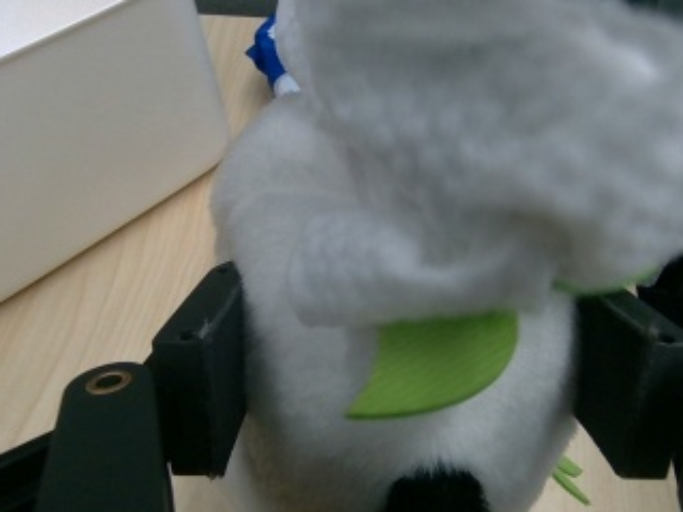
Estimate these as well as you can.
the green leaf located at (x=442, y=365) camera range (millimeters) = 74
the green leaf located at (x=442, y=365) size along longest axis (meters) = 0.02
